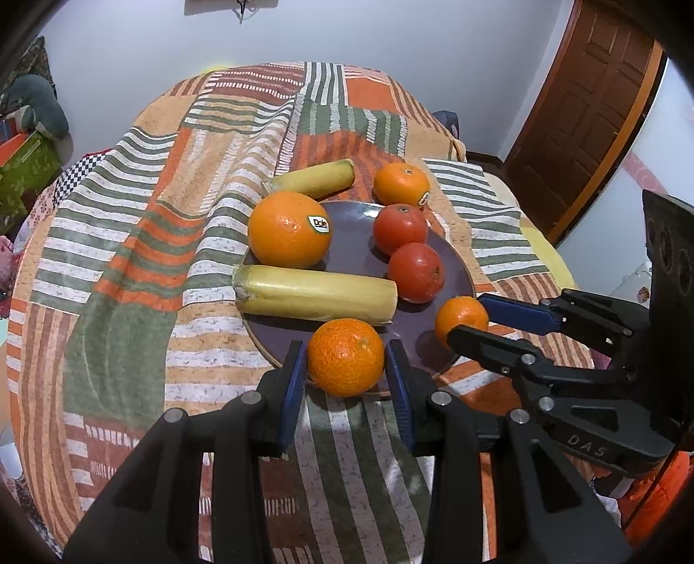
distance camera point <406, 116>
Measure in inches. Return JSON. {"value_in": 18.4}
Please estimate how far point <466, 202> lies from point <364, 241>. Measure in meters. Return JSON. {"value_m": 0.177}
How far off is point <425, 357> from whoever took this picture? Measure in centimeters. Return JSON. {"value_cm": 17.7}
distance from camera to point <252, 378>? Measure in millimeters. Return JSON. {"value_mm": 156}
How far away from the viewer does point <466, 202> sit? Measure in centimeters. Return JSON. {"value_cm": 32.6}
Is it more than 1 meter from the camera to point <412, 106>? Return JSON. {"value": false}
